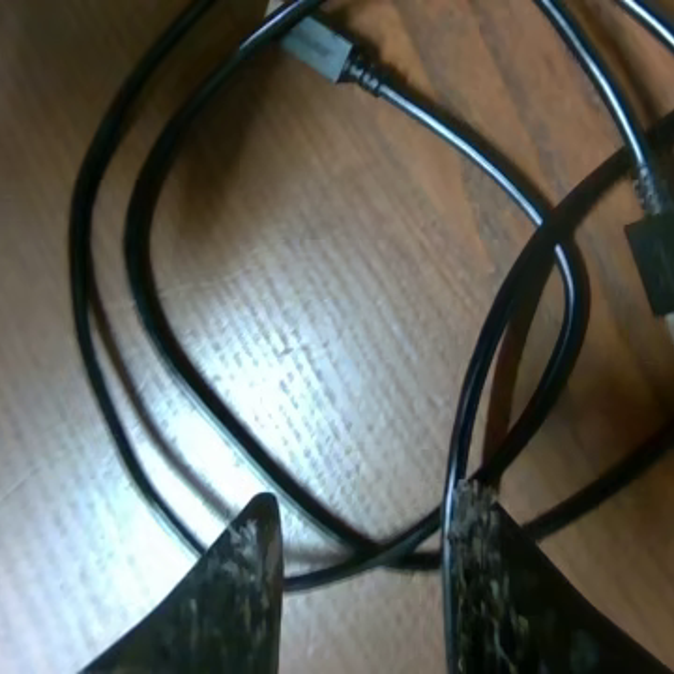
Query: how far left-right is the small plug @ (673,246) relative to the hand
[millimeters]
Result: 64 millimeters to the right or so.
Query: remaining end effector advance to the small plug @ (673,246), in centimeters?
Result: Close to 5 centimeters.
